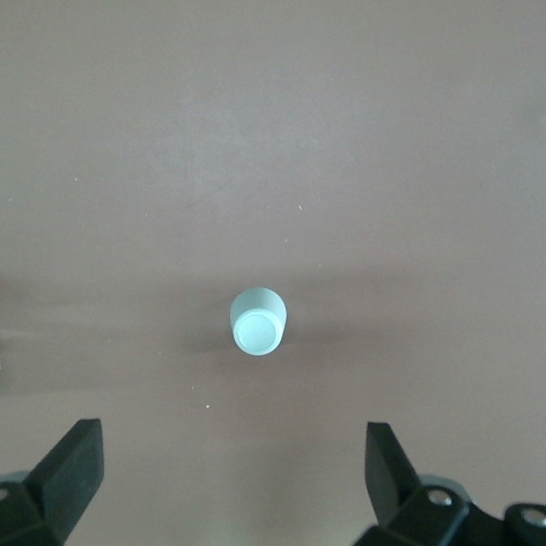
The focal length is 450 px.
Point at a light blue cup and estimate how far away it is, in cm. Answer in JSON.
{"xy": [257, 309], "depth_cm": 51.2}
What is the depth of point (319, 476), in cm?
63.3
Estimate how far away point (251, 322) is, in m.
0.510
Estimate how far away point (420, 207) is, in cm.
57.9
